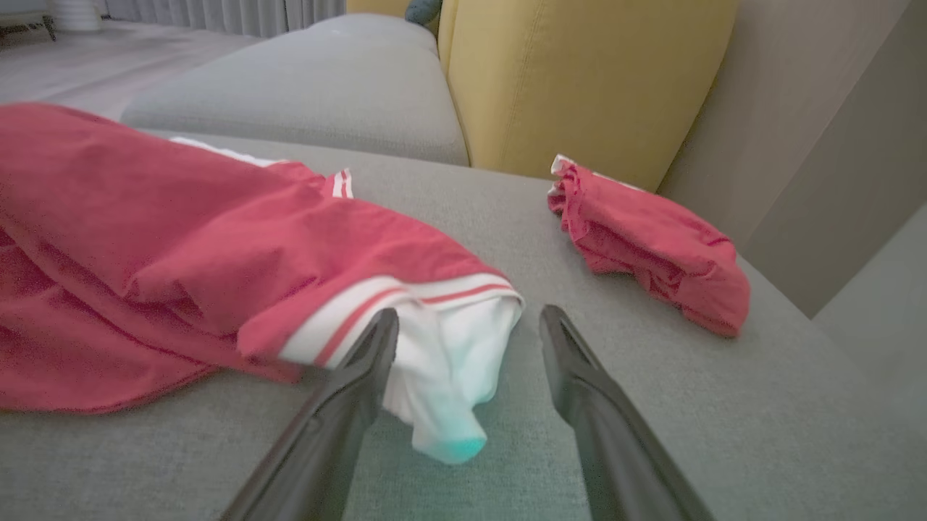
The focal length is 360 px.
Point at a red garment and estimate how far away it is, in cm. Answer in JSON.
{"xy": [639, 236], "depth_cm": 23.5}
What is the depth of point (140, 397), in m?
0.14
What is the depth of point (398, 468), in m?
0.15
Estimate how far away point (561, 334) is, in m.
0.09
